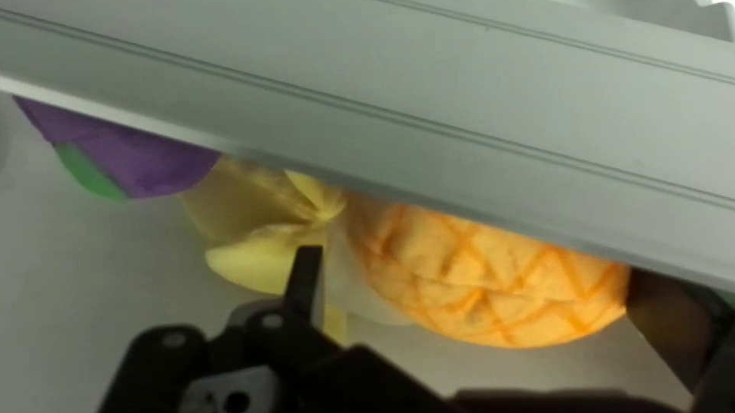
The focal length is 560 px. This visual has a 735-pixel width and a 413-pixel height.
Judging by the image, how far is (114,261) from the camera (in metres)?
0.28

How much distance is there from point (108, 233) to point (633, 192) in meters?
0.26

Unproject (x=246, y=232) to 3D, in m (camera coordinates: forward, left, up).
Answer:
(0.231, 0.050, -0.011)

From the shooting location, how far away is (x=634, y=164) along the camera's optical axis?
0.14 meters

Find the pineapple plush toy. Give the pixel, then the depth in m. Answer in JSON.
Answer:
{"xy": [507, 286], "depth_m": 0.155}

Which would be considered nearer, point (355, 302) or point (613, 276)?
point (613, 276)

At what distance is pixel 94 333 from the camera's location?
26.3cm

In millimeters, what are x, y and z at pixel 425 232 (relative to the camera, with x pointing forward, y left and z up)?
(163, -17, -8)

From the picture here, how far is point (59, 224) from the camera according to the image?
29.6 centimetres

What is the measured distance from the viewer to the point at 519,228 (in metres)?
0.13

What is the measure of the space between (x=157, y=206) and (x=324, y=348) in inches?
8.94

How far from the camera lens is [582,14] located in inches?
6.75

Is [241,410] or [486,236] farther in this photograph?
[486,236]

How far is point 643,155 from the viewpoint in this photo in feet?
0.46

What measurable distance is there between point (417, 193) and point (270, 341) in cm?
4.5

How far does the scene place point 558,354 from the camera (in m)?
0.27

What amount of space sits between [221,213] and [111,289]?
0.272ft

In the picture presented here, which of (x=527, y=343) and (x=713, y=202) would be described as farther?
(x=527, y=343)
